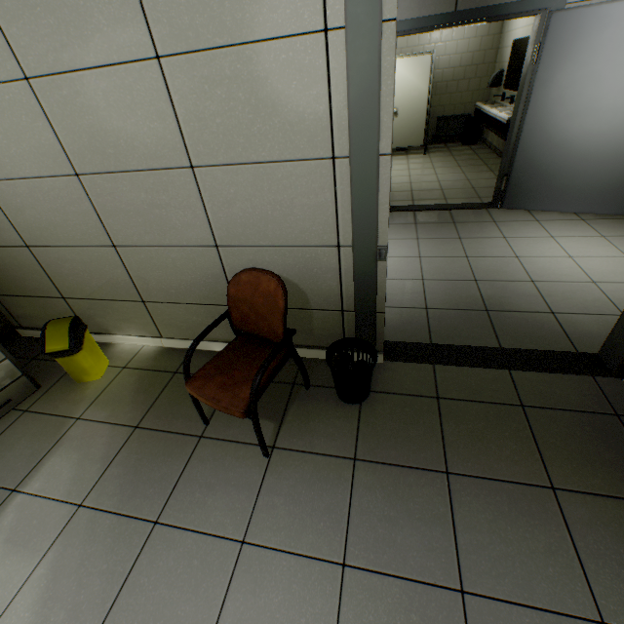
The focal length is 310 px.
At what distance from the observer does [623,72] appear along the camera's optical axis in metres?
3.20

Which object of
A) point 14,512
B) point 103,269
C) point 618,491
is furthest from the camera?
point 103,269

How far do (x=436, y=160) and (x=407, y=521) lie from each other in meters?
7.47

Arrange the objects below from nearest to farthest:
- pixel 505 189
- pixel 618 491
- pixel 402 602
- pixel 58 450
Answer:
pixel 402 602
pixel 618 491
pixel 58 450
pixel 505 189

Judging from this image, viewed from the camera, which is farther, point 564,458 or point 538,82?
point 538,82

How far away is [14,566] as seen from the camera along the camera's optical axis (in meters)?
1.56

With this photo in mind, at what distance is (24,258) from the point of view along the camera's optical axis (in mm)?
2527

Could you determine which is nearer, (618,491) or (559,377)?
(618,491)

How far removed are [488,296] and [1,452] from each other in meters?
3.97

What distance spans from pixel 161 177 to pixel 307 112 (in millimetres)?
960

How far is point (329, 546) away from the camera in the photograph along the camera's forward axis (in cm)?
149

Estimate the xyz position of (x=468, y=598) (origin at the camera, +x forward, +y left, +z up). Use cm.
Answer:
(130, -65, -119)

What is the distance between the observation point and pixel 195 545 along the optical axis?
155 cm

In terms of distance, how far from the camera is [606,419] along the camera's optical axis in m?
1.84

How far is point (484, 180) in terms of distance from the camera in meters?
5.55

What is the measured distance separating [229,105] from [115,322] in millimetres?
2138

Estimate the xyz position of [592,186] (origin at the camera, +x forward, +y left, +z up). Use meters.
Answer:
(3.81, -3.42, 1.53)

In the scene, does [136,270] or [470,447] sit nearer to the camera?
[470,447]

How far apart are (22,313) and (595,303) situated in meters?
5.20

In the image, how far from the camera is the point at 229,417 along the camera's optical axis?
2135 millimetres

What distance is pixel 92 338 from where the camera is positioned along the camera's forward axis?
2.53 meters

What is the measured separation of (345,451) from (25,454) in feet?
6.95

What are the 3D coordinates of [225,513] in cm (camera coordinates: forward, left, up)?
(166, 46, -107)
